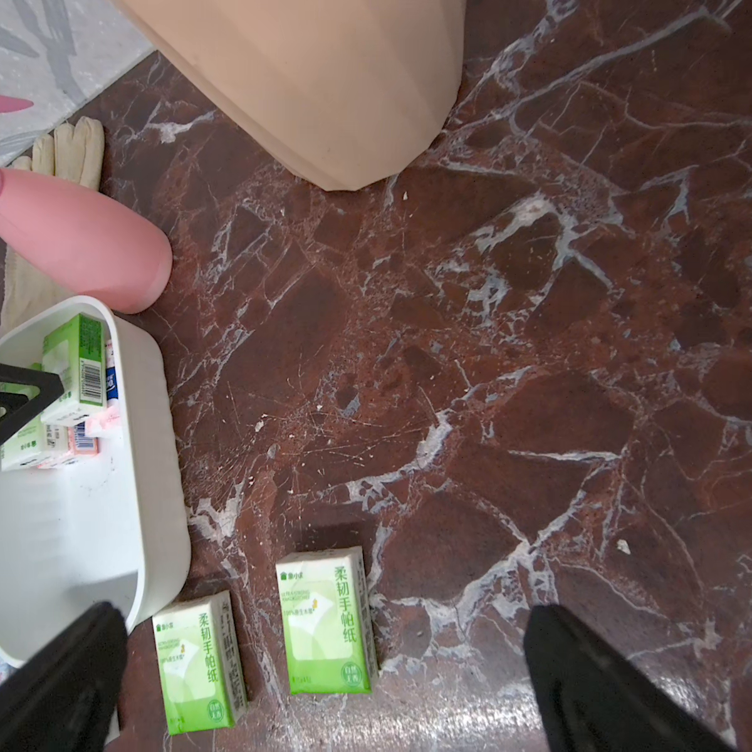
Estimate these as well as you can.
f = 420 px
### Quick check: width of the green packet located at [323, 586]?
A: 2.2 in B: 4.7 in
A

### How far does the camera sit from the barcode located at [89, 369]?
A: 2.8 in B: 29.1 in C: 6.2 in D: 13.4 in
D

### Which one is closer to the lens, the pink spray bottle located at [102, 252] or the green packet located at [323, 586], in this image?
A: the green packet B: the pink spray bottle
A

